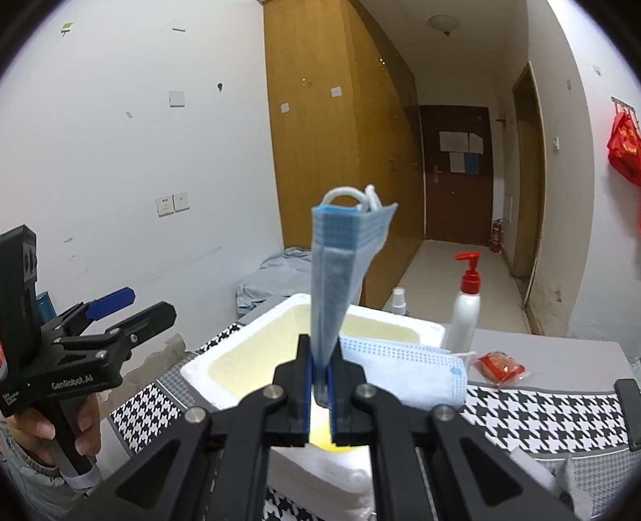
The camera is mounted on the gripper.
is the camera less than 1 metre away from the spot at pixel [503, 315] no
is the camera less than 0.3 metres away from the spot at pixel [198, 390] yes
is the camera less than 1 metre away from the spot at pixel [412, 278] no
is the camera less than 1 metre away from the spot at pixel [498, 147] no
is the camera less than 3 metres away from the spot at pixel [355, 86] yes
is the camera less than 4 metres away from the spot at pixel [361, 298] yes
